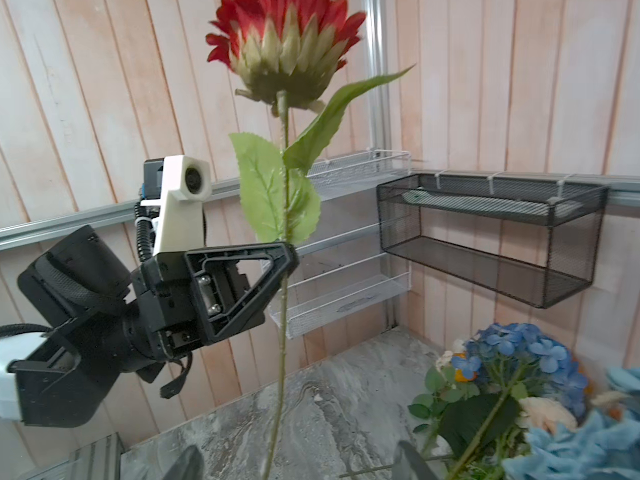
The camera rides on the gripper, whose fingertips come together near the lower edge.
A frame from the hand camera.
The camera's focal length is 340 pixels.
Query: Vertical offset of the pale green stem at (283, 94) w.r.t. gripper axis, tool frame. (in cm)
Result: up: 8.2 cm
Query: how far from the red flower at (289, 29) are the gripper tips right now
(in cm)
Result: 19.8 cm
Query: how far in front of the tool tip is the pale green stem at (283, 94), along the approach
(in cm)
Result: 17.9 cm
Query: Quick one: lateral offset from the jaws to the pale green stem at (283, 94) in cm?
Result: left: 0.4 cm
